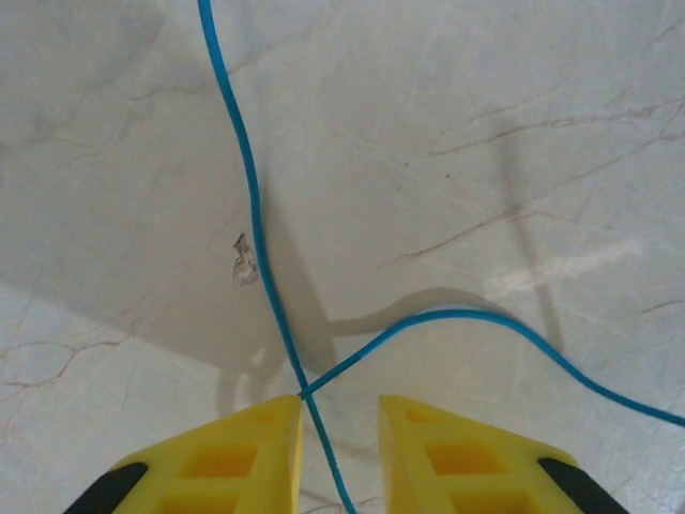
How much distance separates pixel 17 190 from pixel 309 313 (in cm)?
6.7

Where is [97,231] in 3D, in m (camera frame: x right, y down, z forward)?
(-0.051, -0.006, 0.089)

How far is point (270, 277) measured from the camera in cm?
9.0

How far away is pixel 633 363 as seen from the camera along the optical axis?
91 millimetres

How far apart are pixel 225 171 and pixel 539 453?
0.074 metres

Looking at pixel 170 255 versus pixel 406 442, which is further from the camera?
pixel 170 255

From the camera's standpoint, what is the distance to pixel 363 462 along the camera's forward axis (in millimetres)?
104

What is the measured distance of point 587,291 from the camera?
0.086m

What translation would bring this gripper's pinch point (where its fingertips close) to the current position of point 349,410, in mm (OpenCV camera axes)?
(2, 1, 7)

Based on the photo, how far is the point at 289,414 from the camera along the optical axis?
8.0 centimetres

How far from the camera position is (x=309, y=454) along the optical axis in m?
0.105

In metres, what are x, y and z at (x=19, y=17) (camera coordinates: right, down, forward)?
(-0.058, -0.044, 0.076)

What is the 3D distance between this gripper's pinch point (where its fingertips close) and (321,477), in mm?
25

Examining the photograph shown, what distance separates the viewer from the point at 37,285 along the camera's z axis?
9.4cm

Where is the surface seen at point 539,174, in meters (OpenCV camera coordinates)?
(0.039, -0.016, 0.079)

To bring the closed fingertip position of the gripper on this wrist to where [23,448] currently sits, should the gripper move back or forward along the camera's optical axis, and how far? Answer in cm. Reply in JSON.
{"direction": "forward", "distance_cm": 1.8}

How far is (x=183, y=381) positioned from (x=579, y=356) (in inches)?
3.56

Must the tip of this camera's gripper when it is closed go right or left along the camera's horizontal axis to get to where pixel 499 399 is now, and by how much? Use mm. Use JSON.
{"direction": "right", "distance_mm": 37}

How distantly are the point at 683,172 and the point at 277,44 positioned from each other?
3.09 inches

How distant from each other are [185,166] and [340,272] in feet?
0.124

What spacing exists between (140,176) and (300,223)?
0.034 m

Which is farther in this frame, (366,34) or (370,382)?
(370,382)

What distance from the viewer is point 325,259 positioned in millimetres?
88

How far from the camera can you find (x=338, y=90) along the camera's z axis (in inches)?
3.02

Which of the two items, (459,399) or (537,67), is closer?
(537,67)
